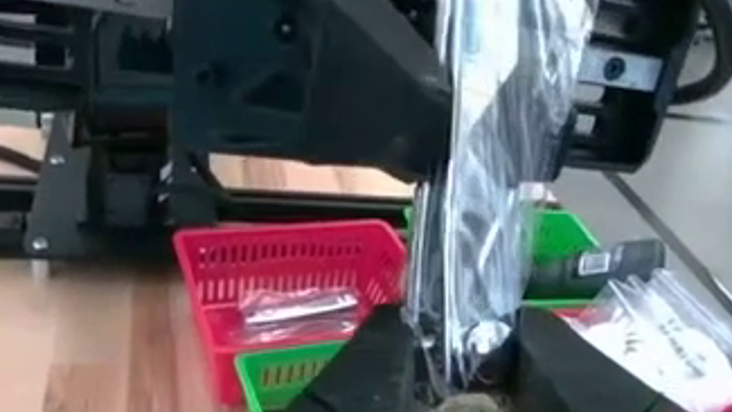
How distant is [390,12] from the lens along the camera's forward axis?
113 millimetres

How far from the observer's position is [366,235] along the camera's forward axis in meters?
0.532

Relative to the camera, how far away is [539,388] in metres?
0.080

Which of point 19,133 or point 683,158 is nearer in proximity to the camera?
point 19,133

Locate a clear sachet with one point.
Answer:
(485,68)

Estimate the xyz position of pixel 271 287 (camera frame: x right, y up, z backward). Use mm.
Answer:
(-66, -57, -516)

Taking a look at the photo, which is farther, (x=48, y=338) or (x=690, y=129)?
(x=690, y=129)

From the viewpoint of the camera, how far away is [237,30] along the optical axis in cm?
14.4

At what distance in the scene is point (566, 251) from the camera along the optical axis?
0.579m

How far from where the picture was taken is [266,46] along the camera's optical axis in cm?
14.4

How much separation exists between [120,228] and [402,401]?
47.2 centimetres

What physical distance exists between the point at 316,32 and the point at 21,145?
22.28 inches

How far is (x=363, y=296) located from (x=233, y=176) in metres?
0.186

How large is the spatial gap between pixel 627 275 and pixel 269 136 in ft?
1.316

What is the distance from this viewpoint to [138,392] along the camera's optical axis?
430mm

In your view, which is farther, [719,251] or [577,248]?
[719,251]

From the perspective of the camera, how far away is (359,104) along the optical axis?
112 mm

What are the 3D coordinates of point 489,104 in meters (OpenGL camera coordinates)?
(0.016, 0.013, -0.096)
